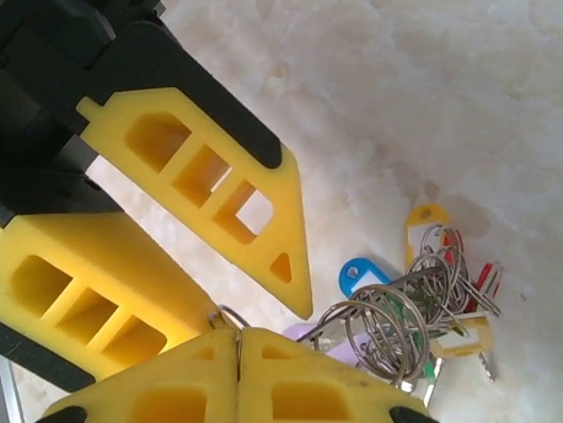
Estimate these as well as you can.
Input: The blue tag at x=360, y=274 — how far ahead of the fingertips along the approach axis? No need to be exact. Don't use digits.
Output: thirteen centimetres
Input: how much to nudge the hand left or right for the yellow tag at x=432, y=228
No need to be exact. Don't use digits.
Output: right ten centimetres
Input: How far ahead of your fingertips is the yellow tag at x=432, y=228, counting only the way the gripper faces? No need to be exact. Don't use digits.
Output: fourteen centimetres
